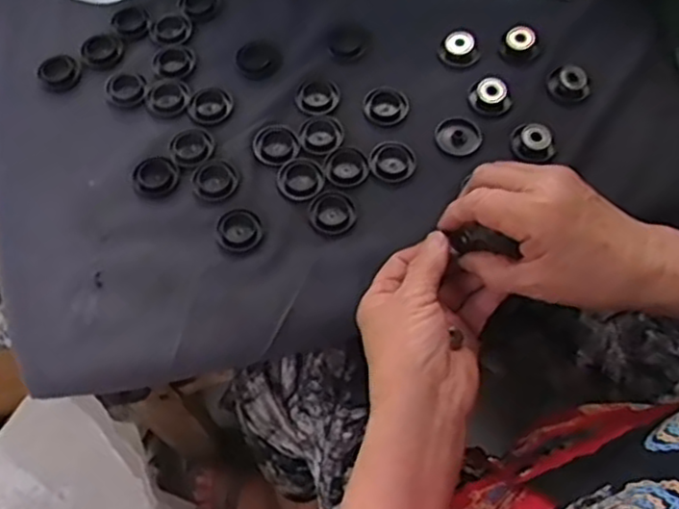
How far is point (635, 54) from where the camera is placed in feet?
1.870

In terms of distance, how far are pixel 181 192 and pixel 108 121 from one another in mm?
86

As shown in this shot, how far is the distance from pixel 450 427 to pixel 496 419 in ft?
1.667

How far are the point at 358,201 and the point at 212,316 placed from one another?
0.434 ft

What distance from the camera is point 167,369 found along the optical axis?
483 millimetres

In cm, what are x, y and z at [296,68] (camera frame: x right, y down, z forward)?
(-3.4, -14.9, 57.0)

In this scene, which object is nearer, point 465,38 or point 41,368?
point 41,368

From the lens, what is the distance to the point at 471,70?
56.7cm

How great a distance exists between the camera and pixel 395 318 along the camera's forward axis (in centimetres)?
40.7

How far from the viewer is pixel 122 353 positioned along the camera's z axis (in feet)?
1.569

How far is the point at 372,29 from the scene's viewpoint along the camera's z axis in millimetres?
578

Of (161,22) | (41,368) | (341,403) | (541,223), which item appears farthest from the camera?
(161,22)

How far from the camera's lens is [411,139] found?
1.779ft

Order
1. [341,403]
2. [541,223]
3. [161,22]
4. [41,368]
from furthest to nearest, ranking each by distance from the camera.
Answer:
1. [161,22]
2. [341,403]
3. [41,368]
4. [541,223]

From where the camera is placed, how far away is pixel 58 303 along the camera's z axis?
48.6 centimetres

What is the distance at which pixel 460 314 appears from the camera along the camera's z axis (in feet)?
1.509

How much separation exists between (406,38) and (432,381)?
304 millimetres

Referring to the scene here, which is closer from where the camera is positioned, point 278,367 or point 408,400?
point 408,400

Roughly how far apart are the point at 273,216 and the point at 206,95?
11.5 cm

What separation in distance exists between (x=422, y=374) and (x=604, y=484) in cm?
10.6

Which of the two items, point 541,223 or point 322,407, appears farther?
point 322,407

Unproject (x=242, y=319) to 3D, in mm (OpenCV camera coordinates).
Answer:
(-66, 45, 488)

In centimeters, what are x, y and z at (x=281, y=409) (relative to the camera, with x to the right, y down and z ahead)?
(-4.5, 12.0, 55.6)
